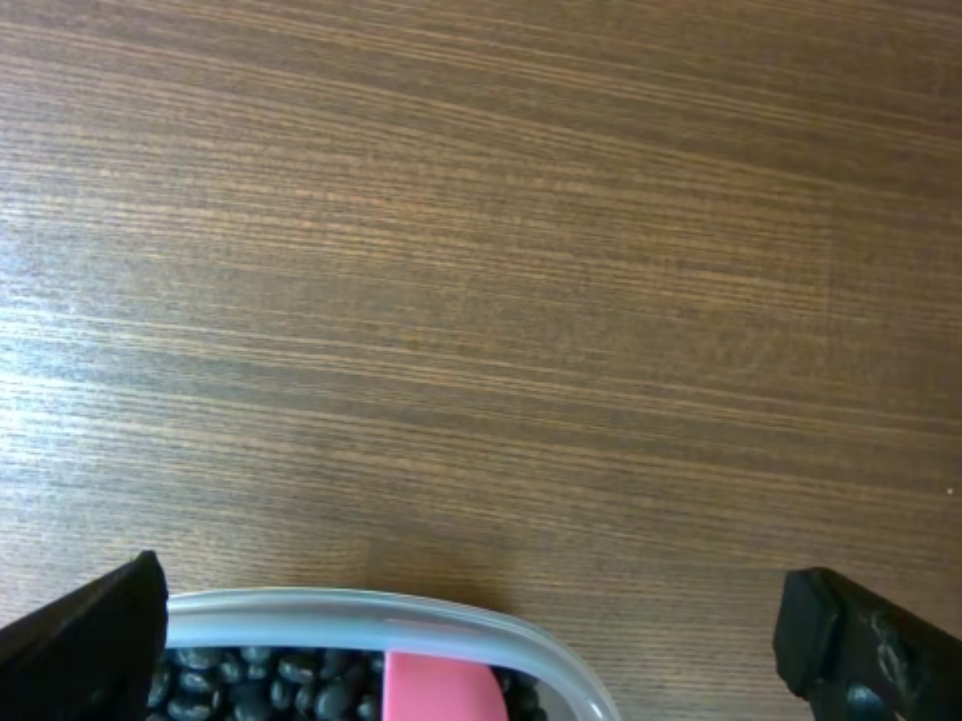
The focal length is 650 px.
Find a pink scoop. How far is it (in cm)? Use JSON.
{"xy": [437, 689], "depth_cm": 17.1}
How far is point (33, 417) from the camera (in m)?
0.233
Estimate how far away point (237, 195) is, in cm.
24.3
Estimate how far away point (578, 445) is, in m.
0.244
